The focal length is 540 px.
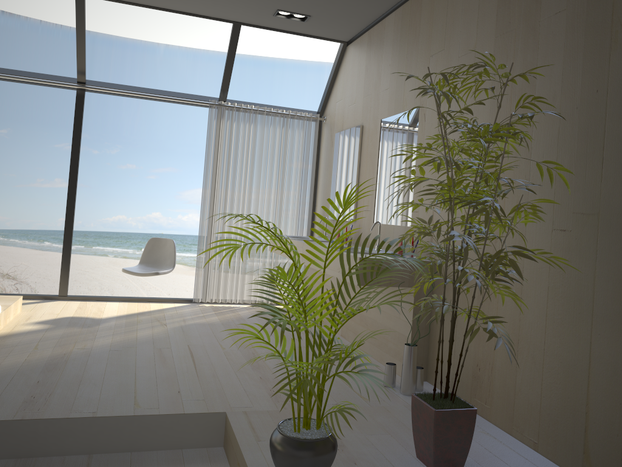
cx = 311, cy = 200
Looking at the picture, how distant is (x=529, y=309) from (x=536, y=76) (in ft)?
3.81

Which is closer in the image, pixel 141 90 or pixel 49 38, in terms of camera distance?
pixel 141 90

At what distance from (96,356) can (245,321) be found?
1633 mm

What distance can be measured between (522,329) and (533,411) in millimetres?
381

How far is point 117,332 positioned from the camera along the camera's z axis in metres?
4.12

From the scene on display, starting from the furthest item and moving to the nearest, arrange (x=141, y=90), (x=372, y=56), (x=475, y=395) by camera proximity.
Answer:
(x=141, y=90)
(x=372, y=56)
(x=475, y=395)

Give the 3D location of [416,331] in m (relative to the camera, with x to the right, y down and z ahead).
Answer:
(0.63, 0.77, 3.18)

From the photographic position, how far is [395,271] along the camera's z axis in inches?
134

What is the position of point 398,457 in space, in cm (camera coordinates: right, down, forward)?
(38, 111, 232)

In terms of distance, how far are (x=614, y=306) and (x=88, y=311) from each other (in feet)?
13.7

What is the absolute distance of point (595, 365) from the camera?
2.22 m

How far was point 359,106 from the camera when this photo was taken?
16.3ft

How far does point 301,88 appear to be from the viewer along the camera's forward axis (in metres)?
15.9

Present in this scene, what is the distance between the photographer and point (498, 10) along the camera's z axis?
10.0 feet

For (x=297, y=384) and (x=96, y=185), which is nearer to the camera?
(x=297, y=384)

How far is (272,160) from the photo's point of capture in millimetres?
5707

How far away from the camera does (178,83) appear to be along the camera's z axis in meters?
15.5

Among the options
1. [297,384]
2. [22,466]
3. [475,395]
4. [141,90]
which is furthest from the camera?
[141,90]

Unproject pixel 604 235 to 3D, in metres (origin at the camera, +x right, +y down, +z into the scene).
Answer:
(1.22, 0.14, 2.24)

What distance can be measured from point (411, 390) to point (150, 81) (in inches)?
549

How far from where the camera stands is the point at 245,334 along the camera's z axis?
436 centimetres

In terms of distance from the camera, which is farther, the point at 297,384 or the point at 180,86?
the point at 180,86

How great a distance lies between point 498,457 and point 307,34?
160 inches
